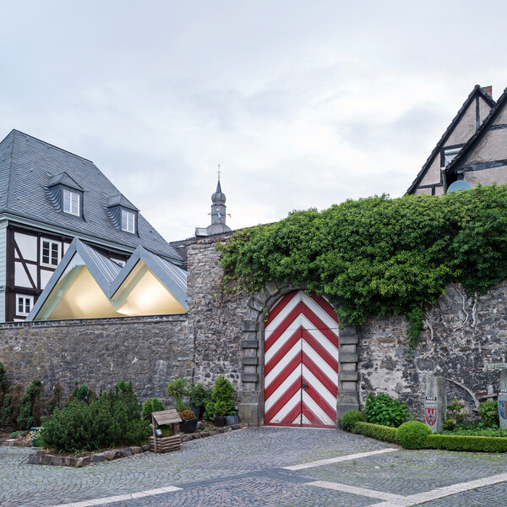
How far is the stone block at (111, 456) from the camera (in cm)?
884.4
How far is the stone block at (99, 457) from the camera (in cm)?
866.4
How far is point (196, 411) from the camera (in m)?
12.242
